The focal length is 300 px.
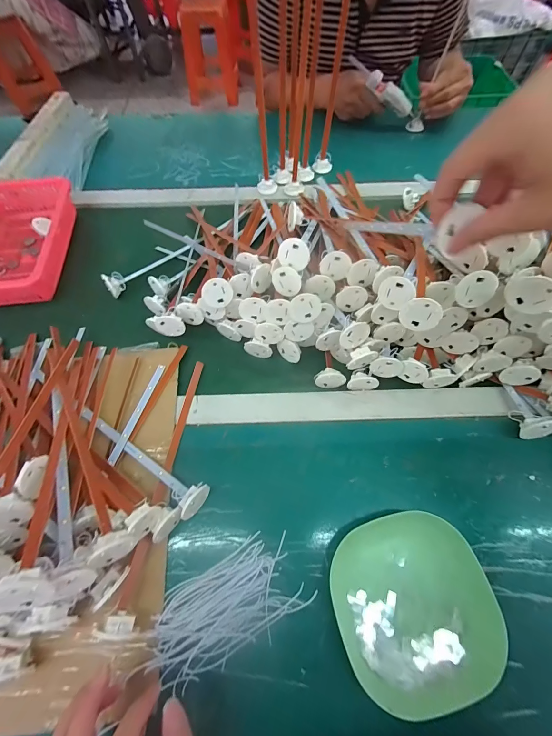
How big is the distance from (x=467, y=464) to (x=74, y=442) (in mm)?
442

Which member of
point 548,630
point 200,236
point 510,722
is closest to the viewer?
point 510,722

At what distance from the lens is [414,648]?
0.281m

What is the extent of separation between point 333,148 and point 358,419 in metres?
0.745

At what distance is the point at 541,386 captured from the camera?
382 millimetres

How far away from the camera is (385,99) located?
0.671 m

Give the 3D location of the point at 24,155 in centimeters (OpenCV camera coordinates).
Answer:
(-49.7, -42.1, 60.3)

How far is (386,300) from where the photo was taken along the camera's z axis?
33.9 centimetres

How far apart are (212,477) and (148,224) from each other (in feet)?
1.467

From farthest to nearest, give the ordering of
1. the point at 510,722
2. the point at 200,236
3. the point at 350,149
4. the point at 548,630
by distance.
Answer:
the point at 350,149, the point at 200,236, the point at 548,630, the point at 510,722

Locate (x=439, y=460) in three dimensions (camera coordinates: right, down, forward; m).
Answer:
(0.192, 0.109, 0.357)

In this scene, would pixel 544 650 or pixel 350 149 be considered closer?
pixel 544 650

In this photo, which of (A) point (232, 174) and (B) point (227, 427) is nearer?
(B) point (227, 427)

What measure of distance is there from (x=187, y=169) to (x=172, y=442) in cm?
58.5

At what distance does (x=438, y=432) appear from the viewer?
0.371 metres

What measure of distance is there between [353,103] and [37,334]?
2.615ft

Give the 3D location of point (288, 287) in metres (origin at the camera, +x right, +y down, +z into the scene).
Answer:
(0.015, -0.103, 0.387)

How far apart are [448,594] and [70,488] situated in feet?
1.250

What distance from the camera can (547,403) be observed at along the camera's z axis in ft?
1.221

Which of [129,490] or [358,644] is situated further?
[129,490]

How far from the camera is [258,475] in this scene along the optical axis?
0.354 meters

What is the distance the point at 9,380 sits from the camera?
39.6cm

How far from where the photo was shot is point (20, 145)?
1.992 ft
